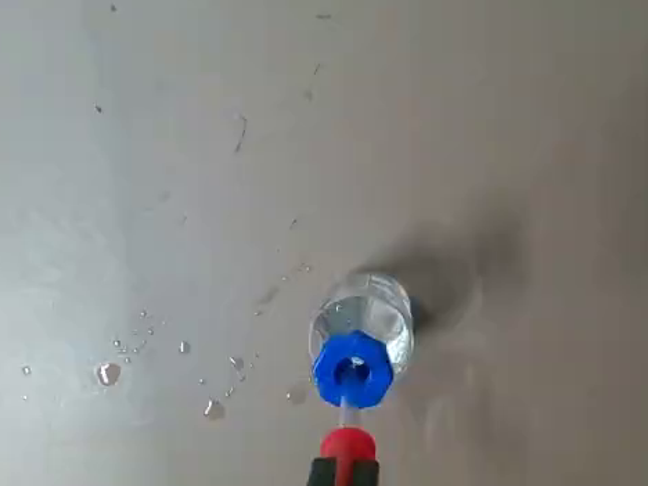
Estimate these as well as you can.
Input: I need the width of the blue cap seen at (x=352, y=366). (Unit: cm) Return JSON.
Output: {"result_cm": 3.5}
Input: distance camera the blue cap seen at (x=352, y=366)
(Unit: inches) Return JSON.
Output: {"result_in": 9.7}
